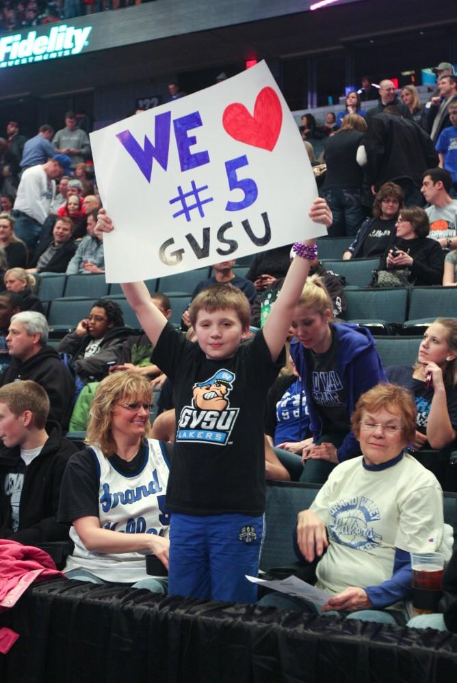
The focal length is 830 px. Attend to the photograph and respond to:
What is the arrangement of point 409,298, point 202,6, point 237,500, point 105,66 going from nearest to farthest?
point 237,500
point 409,298
point 202,6
point 105,66

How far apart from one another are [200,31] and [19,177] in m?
3.60

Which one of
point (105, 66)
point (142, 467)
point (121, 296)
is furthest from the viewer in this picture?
point (105, 66)

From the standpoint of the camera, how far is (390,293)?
197 inches

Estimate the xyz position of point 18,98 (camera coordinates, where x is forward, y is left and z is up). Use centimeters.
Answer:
(1725, 439, 509)

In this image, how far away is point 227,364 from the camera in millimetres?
2279

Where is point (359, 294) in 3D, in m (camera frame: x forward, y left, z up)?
(5.06, -0.80, 0.29)

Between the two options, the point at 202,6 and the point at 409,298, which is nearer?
the point at 409,298

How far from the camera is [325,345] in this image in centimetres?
293

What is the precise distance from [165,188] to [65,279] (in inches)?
206

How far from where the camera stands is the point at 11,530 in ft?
9.98

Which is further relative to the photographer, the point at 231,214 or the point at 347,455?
the point at 347,455

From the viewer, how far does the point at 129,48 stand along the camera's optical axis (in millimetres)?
13938

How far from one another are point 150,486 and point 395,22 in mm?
11693

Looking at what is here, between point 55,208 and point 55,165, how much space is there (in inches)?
19.6

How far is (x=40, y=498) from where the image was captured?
3074 mm

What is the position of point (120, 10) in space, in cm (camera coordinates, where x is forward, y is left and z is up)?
(1361, 179, 546)

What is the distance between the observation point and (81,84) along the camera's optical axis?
644 inches

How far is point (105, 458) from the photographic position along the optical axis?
2709 millimetres

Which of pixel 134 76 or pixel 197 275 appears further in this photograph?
pixel 134 76

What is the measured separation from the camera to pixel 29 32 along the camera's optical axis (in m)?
14.7

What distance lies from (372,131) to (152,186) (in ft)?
15.2

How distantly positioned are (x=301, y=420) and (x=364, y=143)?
153 inches
